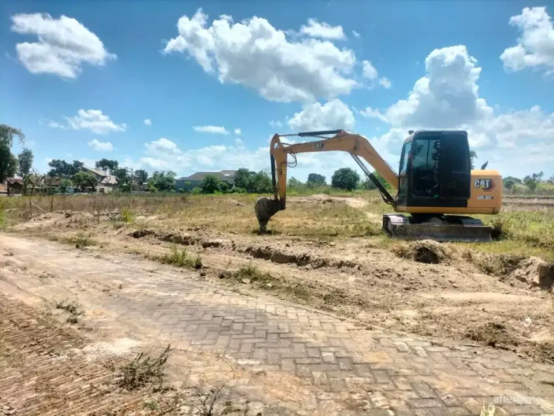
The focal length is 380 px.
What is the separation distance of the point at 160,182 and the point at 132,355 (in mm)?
77266

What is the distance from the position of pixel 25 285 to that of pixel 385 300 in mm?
6573

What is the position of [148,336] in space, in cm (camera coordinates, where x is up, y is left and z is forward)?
(-161, 161, 474)

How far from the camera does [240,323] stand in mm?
5121

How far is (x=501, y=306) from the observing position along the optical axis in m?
5.59

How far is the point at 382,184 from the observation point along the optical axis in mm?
14602

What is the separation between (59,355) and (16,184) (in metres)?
69.1

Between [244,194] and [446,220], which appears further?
[244,194]

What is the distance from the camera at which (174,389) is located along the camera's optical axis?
3.46 meters

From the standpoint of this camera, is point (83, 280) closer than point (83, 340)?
No

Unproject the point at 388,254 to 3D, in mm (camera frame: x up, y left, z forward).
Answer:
(-1072, -2571, 8656)

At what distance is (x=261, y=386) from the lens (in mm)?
3555

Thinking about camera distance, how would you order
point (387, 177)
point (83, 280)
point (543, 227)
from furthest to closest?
1. point (387, 177)
2. point (543, 227)
3. point (83, 280)

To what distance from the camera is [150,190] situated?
7119 centimetres

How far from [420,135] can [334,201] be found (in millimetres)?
19980

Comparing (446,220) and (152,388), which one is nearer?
(152,388)

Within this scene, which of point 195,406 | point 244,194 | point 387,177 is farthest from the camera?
point 244,194

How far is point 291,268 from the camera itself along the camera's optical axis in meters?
8.36

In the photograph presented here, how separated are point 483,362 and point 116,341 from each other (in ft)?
13.6

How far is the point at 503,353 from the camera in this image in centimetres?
422

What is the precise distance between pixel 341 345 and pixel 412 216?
8481 millimetres

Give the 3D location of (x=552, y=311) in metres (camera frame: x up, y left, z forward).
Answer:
(-1.47, -3.91, 5.35)

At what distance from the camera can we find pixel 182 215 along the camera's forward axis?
19.6m
